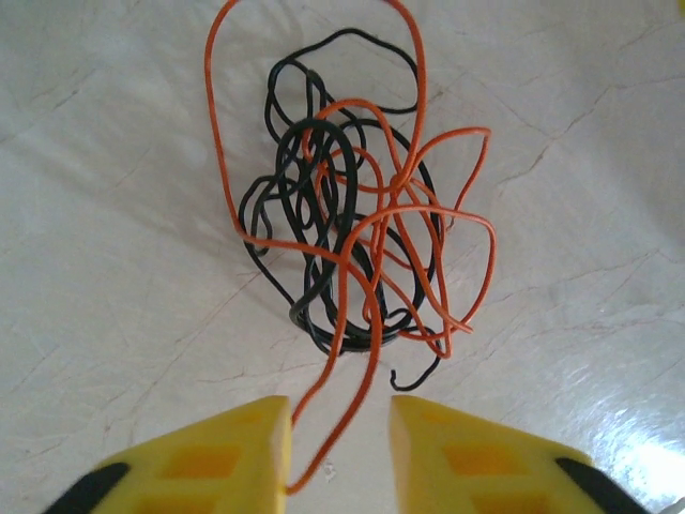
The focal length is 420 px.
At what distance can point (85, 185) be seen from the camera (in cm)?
13.1

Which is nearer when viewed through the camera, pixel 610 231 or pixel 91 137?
pixel 91 137

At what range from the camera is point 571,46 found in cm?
17.0

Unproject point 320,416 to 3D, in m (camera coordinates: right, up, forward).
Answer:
(-0.006, -0.064, 0.170)

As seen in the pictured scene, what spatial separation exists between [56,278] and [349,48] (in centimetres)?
12.4

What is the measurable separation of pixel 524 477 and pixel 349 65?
134 mm

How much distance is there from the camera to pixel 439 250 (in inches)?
6.19

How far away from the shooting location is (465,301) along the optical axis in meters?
0.179

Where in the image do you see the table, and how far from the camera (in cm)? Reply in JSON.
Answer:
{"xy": [130, 161], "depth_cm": 13.3}

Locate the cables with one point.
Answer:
(353, 237)

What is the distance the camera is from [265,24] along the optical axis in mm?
137

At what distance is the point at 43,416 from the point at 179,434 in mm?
101

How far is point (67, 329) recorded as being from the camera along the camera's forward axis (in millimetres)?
137

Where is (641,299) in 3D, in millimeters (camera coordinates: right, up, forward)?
(154, -21, 209)

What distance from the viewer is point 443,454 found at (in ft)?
0.219

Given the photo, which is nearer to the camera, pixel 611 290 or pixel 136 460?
pixel 136 460

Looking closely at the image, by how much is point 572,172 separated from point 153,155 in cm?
16.9

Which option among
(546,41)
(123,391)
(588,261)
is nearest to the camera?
(123,391)

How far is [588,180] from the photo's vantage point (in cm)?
18.6
